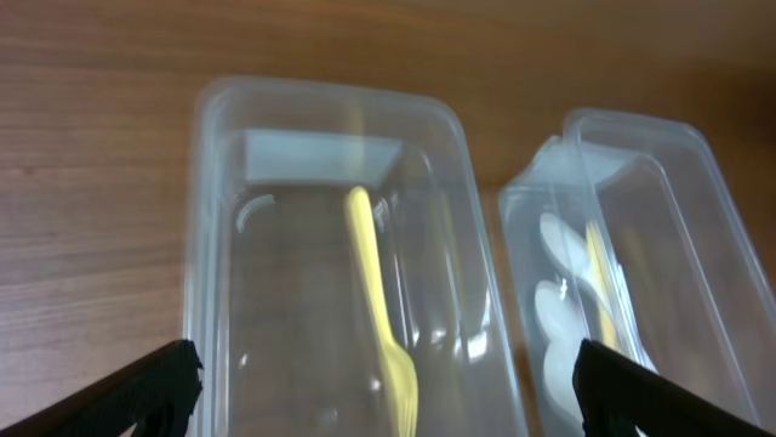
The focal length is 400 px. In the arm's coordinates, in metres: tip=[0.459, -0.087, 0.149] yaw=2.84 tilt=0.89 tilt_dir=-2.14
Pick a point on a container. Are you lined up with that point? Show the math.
Container: pixel (618, 193)
Where the gripper would land if lowered straight down: (304, 371)
Error right in the picture ≈ 0.287 m
Error up in the picture ≈ 0.165 m
Picture right, in the arm's axes = (cos(yaw), sin(yaw)) = (cos(2.84), sin(2.84)) = (-0.955, 0.297)
Picture up, in the arm's axes = (-sin(yaw), cos(yaw)) = (-0.297, -0.955)
Move = error right * picture right + error up * picture up = 0.287 * (-0.955, 0.297) + 0.165 * (-0.297, -0.955) = (-0.323, -0.072) m
New position = tip + move = (0.459, -0.087) + (-0.323, -0.072) = (0.136, -0.159) m
Length of the move = sqrt((-0.323)^2 + (-0.072)^2) = 0.331 m
Lined up (within 0.02 m)? 0.331 >= 0.02, so no
